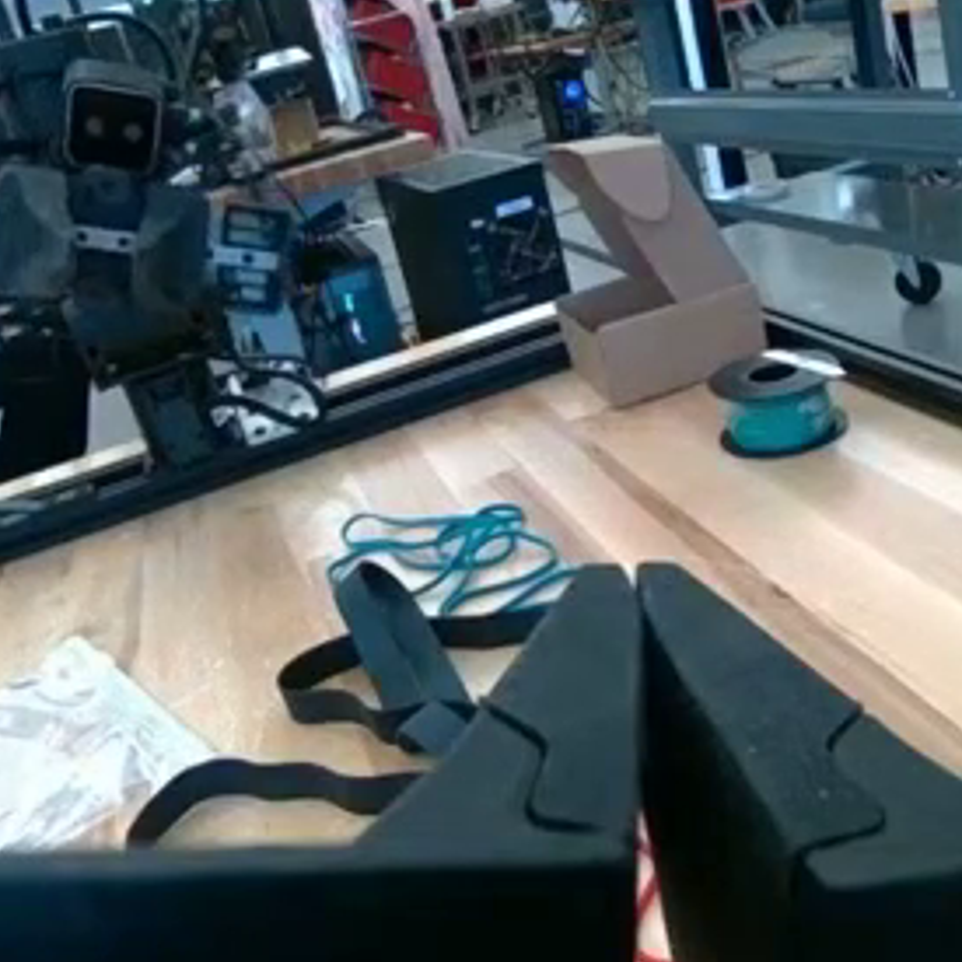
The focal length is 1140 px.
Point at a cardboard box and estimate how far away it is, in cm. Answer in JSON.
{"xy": [669, 323], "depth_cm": 68.8}
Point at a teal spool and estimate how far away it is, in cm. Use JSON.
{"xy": [785, 418], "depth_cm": 57.4}
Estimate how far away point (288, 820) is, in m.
0.40
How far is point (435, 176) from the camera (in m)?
2.36
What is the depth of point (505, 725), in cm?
7.1
